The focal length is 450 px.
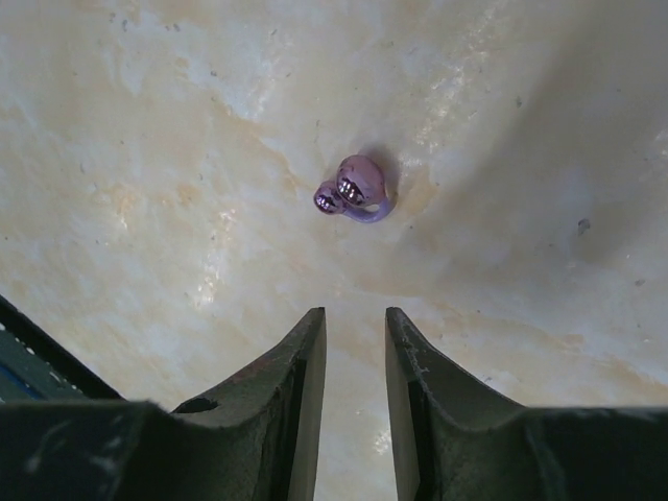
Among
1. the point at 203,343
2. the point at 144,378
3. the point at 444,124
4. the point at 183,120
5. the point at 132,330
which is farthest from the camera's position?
the point at 144,378

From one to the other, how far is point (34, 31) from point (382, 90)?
0.578 ft

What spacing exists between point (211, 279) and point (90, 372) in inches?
7.54

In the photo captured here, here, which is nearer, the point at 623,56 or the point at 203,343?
the point at 623,56

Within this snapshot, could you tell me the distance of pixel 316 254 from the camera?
19.6cm

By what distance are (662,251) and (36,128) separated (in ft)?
0.966

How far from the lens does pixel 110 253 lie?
27.1cm

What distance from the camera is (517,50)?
126 millimetres

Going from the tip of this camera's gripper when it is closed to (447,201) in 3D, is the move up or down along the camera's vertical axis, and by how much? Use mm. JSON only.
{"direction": "up", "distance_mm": 39}

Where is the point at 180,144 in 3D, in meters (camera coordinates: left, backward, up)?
(0.068, -0.206, 0.047)

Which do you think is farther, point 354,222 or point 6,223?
point 6,223

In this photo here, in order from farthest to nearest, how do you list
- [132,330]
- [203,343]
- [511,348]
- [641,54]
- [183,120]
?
[132,330] > [203,343] > [183,120] > [511,348] > [641,54]

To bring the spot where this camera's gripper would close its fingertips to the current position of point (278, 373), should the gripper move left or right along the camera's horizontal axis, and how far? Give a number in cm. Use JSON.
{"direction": "left", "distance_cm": 1.8}

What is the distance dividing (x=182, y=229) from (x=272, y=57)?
4.06 inches

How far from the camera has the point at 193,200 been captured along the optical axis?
0.716ft

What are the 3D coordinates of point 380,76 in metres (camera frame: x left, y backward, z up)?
(-0.016, -0.150, 0.058)

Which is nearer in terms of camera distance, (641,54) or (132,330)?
(641,54)

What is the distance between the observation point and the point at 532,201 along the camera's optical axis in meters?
0.142

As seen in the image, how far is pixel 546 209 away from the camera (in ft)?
0.464

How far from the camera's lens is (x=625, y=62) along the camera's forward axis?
0.115 meters

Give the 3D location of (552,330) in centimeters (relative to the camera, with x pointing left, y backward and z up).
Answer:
(-8.0, -15.8, -2.9)

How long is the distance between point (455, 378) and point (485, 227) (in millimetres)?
81

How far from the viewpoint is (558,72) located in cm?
12.3

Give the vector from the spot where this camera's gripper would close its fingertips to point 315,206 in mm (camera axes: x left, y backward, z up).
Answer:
(14, -37, 40)

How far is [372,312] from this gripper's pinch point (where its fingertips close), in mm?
48

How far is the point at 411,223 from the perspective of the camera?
16.7 centimetres

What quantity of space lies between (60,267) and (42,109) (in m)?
0.109
